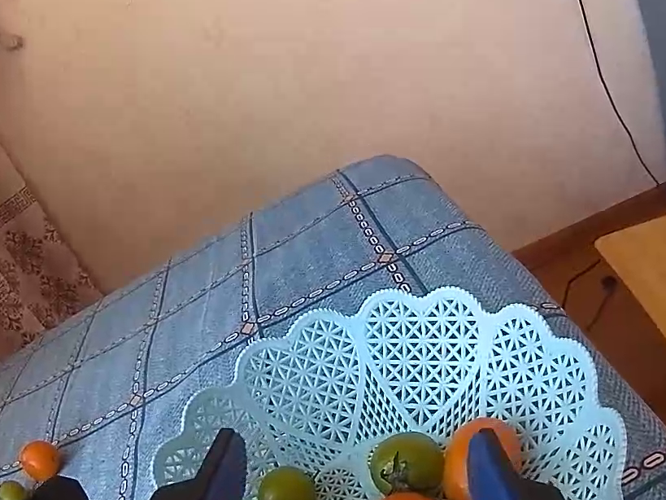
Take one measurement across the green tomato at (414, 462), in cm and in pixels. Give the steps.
True size: about 3.3 cm
Endpoints: (369, 463), (443, 462)
Size in the image = sqrt((443 - 369)^2 + (463 - 462)^2) = 74 px
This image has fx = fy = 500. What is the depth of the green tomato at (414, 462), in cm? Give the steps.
Distance = focal length * true size / size in the image = 500 * 3.3 / 74 = 22.3 cm
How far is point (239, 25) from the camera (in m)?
0.991
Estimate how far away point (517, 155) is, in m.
1.260
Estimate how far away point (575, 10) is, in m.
1.044
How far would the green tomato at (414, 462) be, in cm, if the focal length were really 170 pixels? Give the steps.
Distance = focal length * true size / size in the image = 170 * 3.3 / 74 = 7.6 cm
